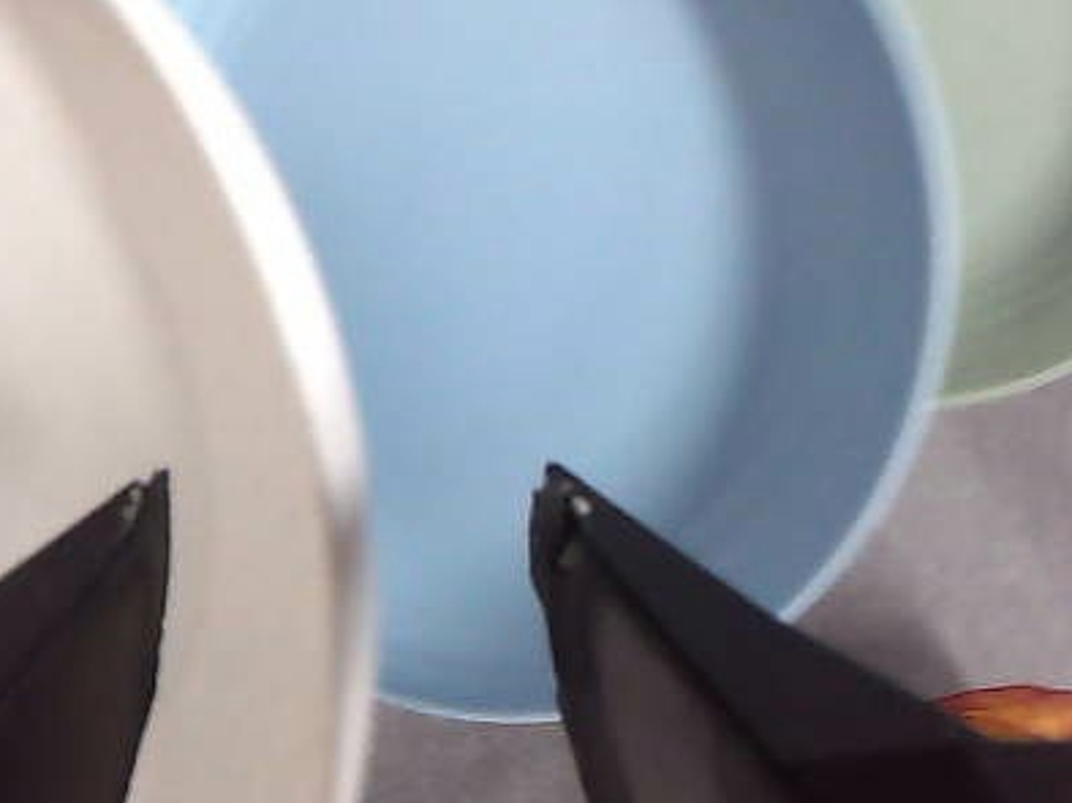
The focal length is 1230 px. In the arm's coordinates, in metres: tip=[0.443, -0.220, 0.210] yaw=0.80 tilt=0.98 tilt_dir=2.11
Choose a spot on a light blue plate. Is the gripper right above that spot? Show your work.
Light blue plate: pixel (586, 93)
Going straight down, the gripper lands at: (316, 547)
Error right in the image: about 0.069 m
Error up in the image: about 0.114 m
Image right, in the arm's axes = (cos(yaw), sin(yaw)) = (cos(0.80), sin(0.80)) = (0.697, 0.717)
Image up, in the arm's axes = (-sin(yaw), cos(yaw)) = (-0.717, 0.697)
Move = error right * image right + error up * image up = 0.069 * (0.697, 0.717) + 0.114 * (-0.717, 0.697) = (-0.034, 0.129) m
New position = tip + move = (0.443, -0.220) + (-0.034, 0.129) = (0.409, -0.091) m
Distance to move = sqrt((-0.034)^2 + 0.129^2) = 0.133 m
Lined up (within 0.02 m)? 0.133 >= 0.02, so no
